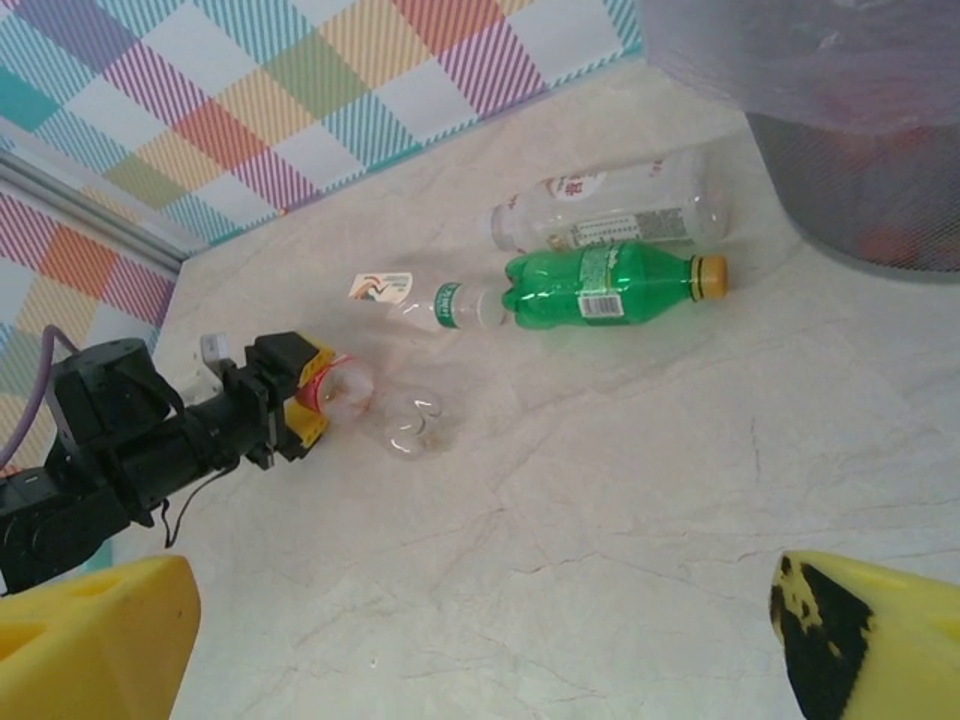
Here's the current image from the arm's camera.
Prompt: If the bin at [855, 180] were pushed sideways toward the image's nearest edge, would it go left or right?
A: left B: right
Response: B

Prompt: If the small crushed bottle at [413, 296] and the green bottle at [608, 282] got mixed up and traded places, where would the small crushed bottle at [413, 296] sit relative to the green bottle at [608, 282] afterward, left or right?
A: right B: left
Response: A

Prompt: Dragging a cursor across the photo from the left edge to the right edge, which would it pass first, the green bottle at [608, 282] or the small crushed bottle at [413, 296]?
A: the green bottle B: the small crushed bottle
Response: B

